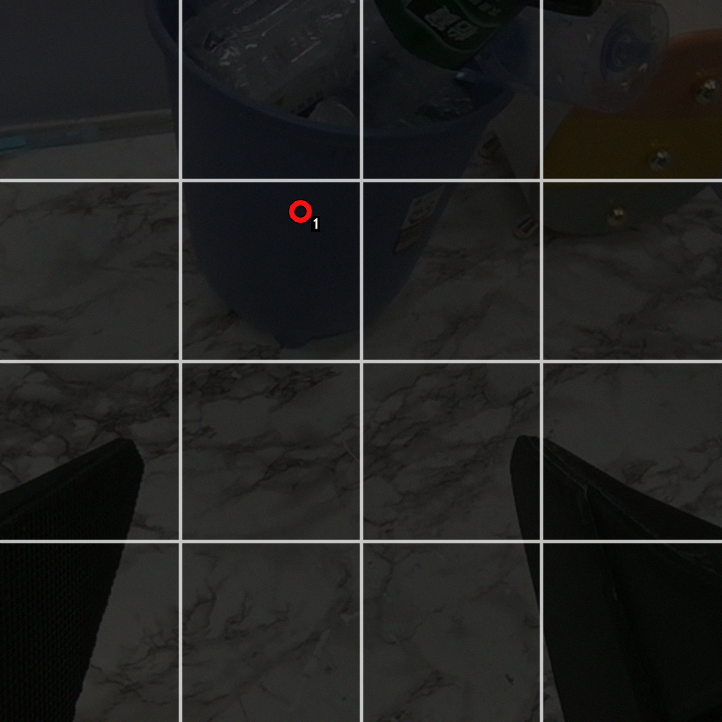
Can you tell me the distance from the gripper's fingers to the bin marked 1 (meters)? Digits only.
0.297

